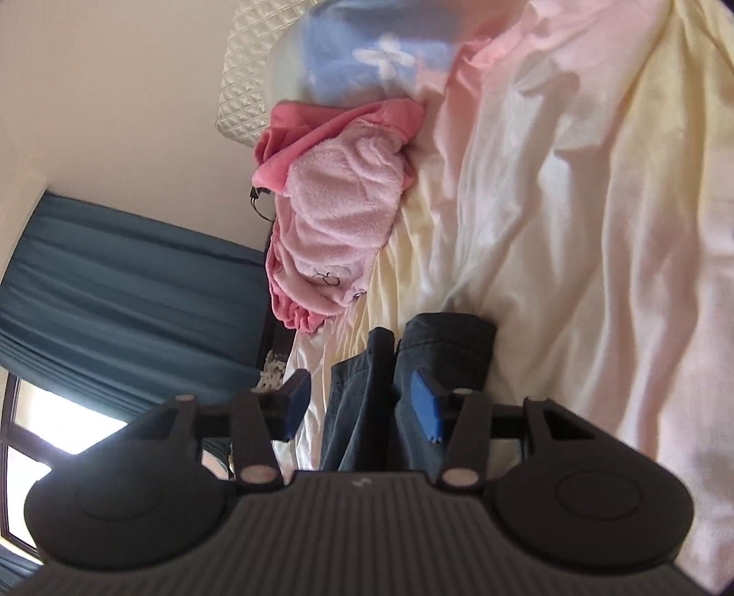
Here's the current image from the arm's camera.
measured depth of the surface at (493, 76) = 0.257 m
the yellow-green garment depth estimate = Yellow-green garment not visible
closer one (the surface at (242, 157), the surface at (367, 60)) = The surface at (367, 60)
